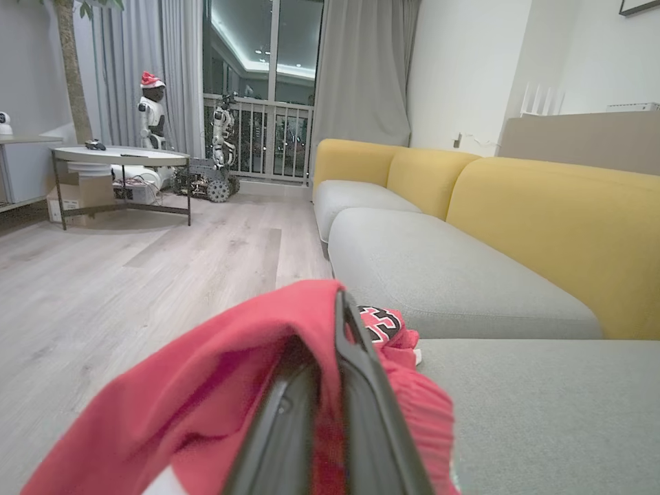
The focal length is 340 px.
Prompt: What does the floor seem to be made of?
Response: Pale wood planks

Prompt: At what distance from the camera does the round table at <119, 155> appear (metres)?
Response: 2.01 meters.

Prompt: Identify the one closer to the camera: the surface at <33, 240> or the surface at <607, 156>.
Response: The surface at <607, 156>.

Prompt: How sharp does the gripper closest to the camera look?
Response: Somewhat blurry

Prompt: How far away from the viewer does the surface at <483, 476> sit (metres)?
Response: 0.35 meters.

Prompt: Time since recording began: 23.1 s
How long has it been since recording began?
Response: 23.1 s

Prompt: In terms of distance to the camera, which is greater: the surface at <246, 52> or the surface at <97, 37>?
Response: The surface at <246, 52>.

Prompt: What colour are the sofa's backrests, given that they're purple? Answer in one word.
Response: Yellow

